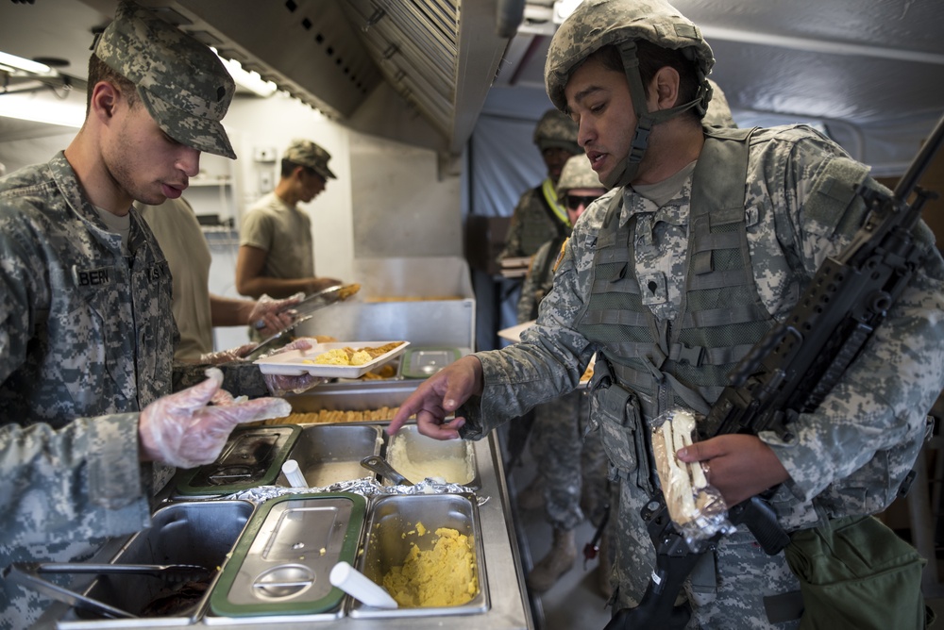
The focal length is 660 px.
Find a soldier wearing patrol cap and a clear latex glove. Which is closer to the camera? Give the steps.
Soldier wearing patrol cap: pixel (285, 228), depth ~ 258.7 cm
Clear latex glove: pixel (198, 422), depth ~ 95.2 cm
Comparison: 95.2 < 258.7
Closer: clear latex glove
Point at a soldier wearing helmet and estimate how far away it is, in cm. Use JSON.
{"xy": [564, 418], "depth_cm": 225.2}
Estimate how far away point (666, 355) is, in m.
1.164
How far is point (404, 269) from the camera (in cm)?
299.0
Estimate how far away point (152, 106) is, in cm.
112.1
